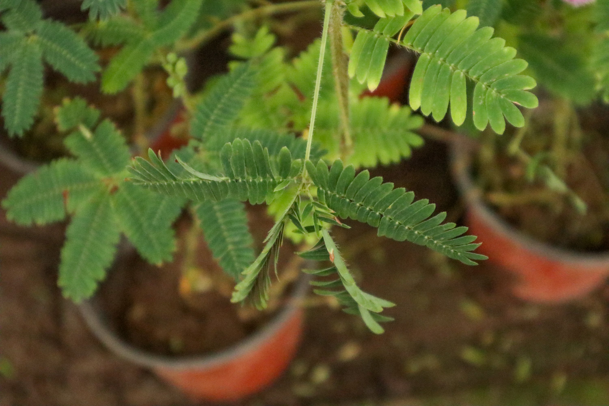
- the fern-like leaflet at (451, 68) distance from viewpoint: 0.214 metres
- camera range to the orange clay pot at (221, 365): 0.335 metres
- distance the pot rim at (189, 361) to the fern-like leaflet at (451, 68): 0.179 metres
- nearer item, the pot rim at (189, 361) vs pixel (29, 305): the pot rim at (189, 361)
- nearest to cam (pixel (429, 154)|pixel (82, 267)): pixel (82, 267)
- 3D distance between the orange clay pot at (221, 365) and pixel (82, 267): 0.102 metres
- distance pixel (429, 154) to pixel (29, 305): 0.228 metres
